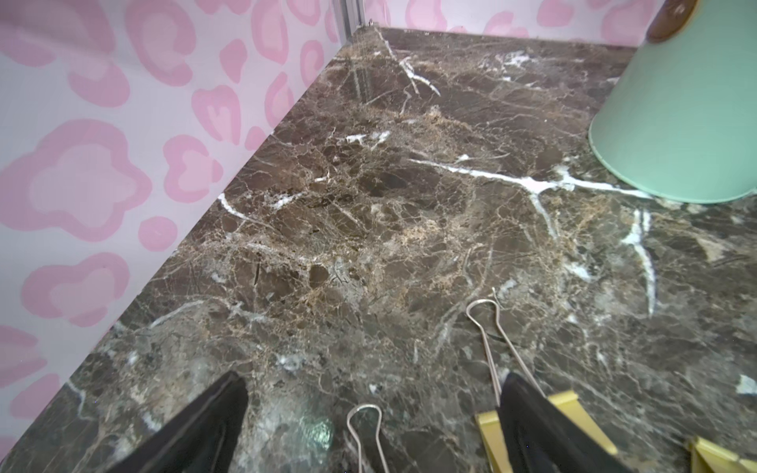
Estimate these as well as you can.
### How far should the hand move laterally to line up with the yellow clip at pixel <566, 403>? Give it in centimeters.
right by 9.7

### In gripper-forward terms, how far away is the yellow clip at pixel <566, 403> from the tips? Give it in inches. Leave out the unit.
0.7

